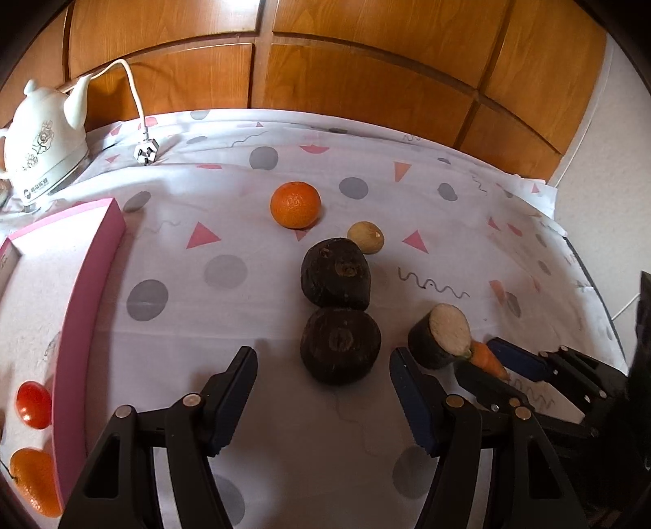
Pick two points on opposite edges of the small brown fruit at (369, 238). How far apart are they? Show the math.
Real size ≈ 2.8 cm
Opposite edges: (354, 223), (380, 250)
Size in the image = √((380 - 354)² + (250 - 223)²) = 37 px
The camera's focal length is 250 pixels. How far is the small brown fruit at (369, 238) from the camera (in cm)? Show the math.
Distance = focal length · real size / size in the image = 250 · 2.8 / 37 = 18.9 cm
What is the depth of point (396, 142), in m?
0.360
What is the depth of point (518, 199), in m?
0.309
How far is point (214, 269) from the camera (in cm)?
15.6
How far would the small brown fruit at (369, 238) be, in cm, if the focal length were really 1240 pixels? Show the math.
Distance = focal length · real size / size in the image = 1240 · 2.8 / 37 = 93.8 cm
